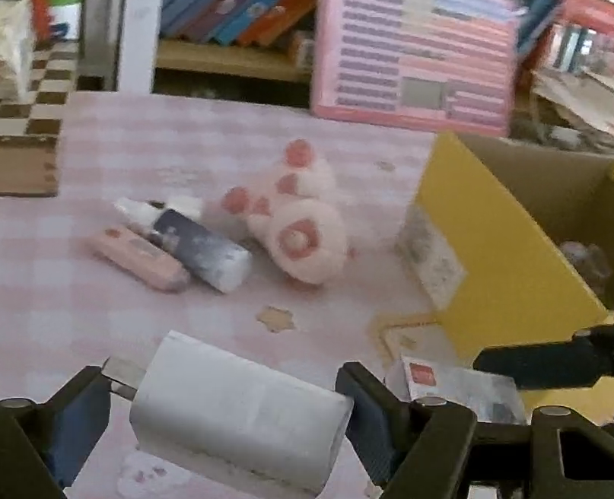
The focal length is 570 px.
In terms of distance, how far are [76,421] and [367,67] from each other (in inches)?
26.31

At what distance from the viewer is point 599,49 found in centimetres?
90.5

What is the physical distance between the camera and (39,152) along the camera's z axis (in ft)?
1.354

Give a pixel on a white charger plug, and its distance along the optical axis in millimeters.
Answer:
[236, 418], 124 millimeters

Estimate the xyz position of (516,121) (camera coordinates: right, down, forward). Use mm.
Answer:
(337, -199, 848)

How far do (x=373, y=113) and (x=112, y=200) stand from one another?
388 mm

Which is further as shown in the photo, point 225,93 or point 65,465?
point 225,93

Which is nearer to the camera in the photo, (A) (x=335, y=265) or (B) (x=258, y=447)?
(B) (x=258, y=447)

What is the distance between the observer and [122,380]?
0.127 m

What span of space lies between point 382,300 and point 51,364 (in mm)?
250

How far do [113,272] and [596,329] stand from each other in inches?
12.43

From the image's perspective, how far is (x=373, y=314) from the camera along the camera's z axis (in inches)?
16.81

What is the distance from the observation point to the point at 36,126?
42.9cm

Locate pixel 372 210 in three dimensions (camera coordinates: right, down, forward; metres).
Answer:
(0.064, -0.038, 0.551)

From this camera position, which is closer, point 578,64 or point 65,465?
point 65,465

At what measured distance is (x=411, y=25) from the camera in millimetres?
712

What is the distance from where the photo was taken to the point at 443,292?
43.6 centimetres

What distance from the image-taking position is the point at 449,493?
0.074 meters
